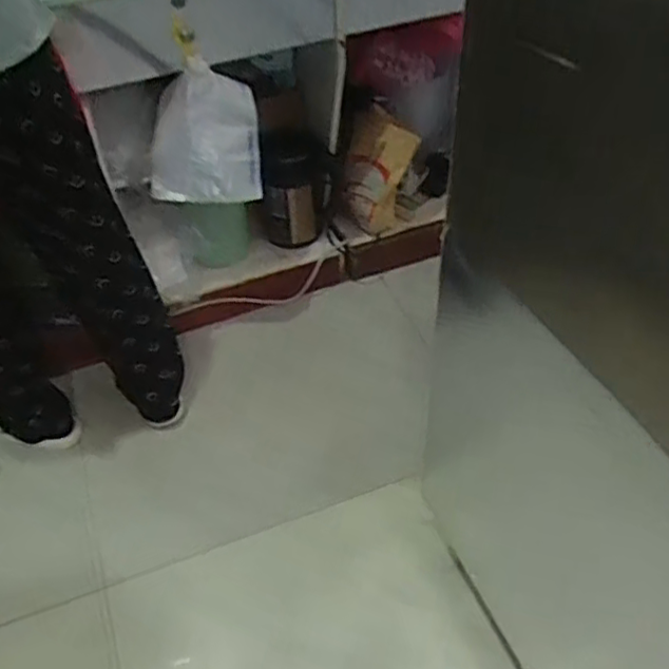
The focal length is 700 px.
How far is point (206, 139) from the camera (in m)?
1.306
